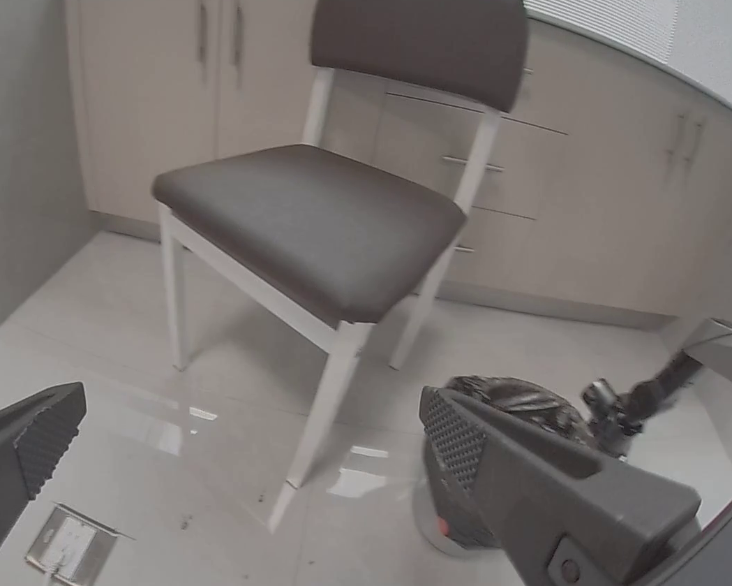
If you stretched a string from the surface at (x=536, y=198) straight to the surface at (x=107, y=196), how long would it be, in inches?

Somewhere around 45.5 inches.

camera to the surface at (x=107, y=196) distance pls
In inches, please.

About 31.9 inches from the camera.

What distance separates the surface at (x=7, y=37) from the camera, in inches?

Approximately 13.6 inches.

